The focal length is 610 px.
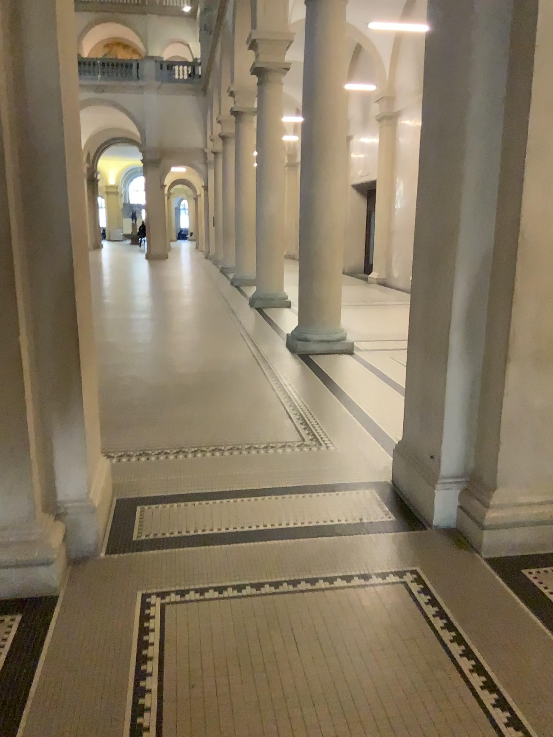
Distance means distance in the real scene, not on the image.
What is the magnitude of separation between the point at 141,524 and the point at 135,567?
402 mm

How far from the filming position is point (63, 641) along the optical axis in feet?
7.42

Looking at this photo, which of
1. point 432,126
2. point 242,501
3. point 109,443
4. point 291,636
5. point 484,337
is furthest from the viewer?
point 109,443

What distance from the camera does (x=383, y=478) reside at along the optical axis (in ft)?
12.4

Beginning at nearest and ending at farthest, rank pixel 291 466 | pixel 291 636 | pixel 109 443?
pixel 291 636, pixel 291 466, pixel 109 443

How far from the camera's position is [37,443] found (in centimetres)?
261

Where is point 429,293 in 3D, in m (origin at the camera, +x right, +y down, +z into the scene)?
(0.81, -0.35, 3.22)

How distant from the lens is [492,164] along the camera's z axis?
2750mm

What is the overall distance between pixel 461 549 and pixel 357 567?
1.83 feet

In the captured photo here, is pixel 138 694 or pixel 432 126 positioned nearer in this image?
pixel 138 694

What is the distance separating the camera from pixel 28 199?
2.44 meters

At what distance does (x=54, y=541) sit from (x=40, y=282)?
1107 mm

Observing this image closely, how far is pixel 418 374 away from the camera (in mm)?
3389

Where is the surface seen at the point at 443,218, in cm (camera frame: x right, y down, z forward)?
(83, -69, 300)

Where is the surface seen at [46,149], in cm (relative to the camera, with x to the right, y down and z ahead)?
(-92, -85, 247)

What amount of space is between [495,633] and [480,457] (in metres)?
0.88

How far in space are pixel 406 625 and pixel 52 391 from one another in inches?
68.6

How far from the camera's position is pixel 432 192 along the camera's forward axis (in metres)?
3.11

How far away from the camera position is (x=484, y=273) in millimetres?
2846

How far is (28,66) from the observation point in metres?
2.40

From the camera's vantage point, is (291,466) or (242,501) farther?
(291,466)

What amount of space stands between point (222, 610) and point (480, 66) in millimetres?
2572
